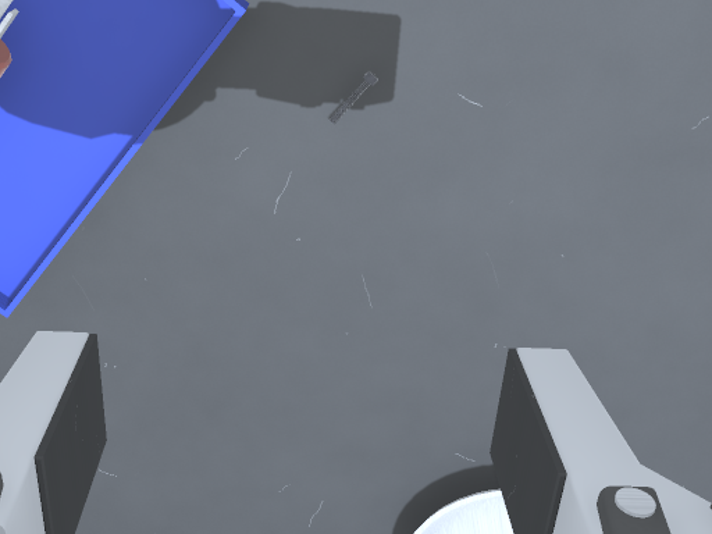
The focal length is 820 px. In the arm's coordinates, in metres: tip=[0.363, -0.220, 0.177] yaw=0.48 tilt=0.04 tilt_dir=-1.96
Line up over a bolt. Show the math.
Bolt: pixel (355, 96)
Where the gripper would land: (320, 86)
Error right in the picture ~ 0.012 m
Error up in the picture ~ -0.002 m
Picture right, in the arm's axes = (cos(yaw), sin(yaw)) = (cos(0.48), sin(0.48)) = (0.887, 0.462)
Picture up, in the arm's axes = (-sin(yaw), cos(yaw)) = (-0.462, 0.887)
Move = error right * picture right + error up * picture up = 0.012 * (0.887, 0.462) + (-0.002) * (-0.462, 0.887) = (0.012, 0.004) m
Target = tip + move = (0.363, -0.220) + (0.012, 0.004) = (0.375, -0.216) m
Distance to move = sqrt(0.012**2 + 0.004**2) = 0.013 m
Already lined up (within 0.02 m)? 0.013 < 0.02, so yes
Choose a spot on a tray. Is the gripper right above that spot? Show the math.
Tray: pixel (50, 103)
Where the gripper would land: (320, 86)
Error right in the picture ~ -0.098 m
Error up in the picture ~ -0.010 m
Picture right, in the arm's axes = (cos(yaw), sin(yaw)) = (cos(0.48), sin(0.48)) = (0.887, 0.462)
Picture up, in the arm's axes = (-sin(yaw), cos(yaw)) = (-0.462, 0.887)
Move = error right * picture right + error up * picture up = -0.098 * (0.887, 0.462) + (-0.010) * (-0.462, 0.887) = (-0.082, -0.054) m
Target = tip + move = (0.363, -0.220) + (-0.082, -0.054) = (0.281, -0.274) m
Distance to move = sqrt((-0.082)**2 + (-0.054)**2) = 0.098 m
Lined up (within 0.02 m)? 0.098 >= 0.02, so no
